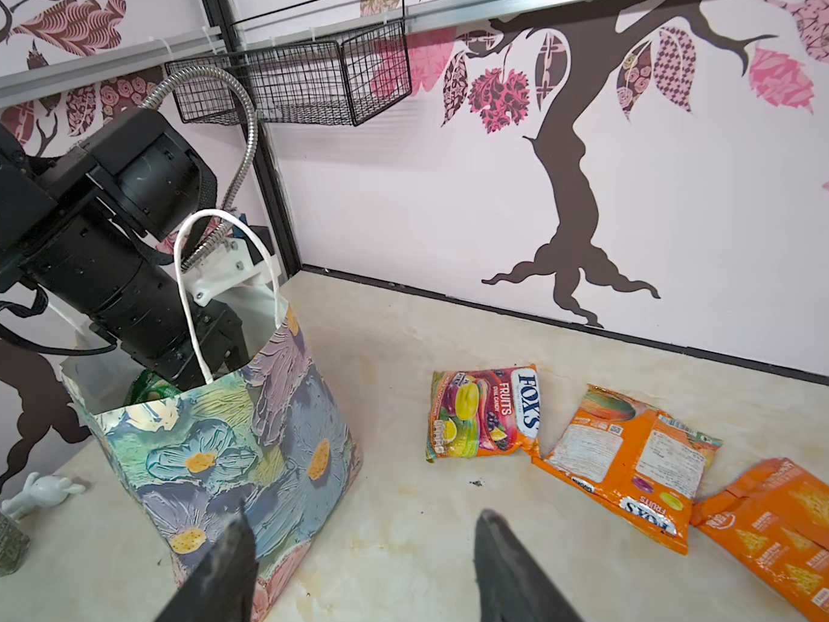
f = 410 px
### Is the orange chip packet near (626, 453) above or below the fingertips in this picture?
above

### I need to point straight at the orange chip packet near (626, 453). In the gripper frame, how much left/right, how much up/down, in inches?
10.8 to the right / 9.0 down

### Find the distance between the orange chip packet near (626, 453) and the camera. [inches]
16.3

